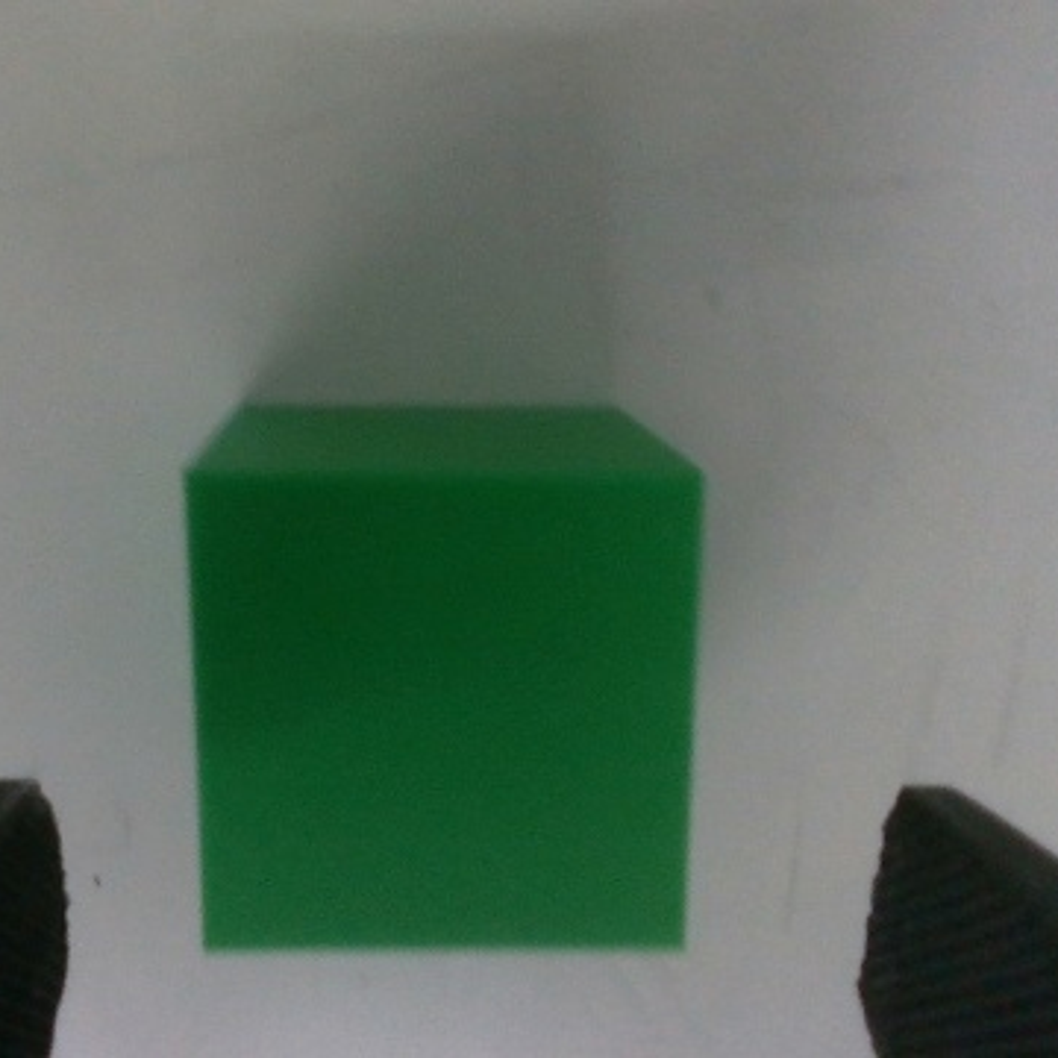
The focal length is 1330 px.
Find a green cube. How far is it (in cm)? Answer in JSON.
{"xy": [442, 712], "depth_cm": 14.1}
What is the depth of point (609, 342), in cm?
16.3
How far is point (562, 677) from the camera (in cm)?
14.0
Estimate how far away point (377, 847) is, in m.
0.14
